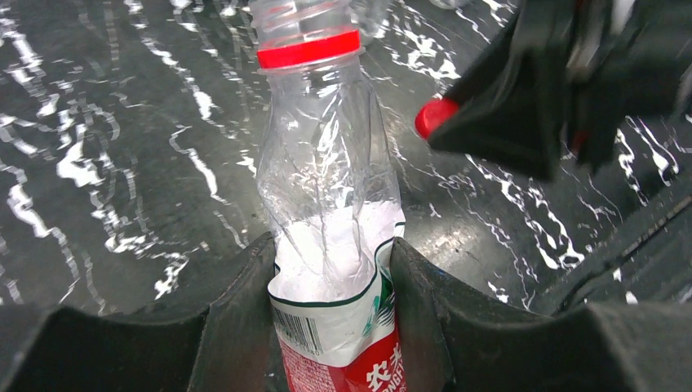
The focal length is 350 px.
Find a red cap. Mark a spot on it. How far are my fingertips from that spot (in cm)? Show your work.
Where the fingertips would meet: pixel (333, 241), depth ≈ 14.9 cm
Red cap: pixel (438, 109), depth ≈ 23.1 cm
Ahead = object depth − fingertip depth = 23.1 − 14.9 = 8.2 cm
Right of the fingertips ≈ 6.7 cm
Down from the fingertips ≈ -7.6 cm
Total distance = √(ahead² + right² + down²) = √(8.2² + 6.7² + (-7.6)²) = 13.0 cm
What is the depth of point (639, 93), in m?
0.13
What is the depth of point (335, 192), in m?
0.11
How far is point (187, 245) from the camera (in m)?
0.32
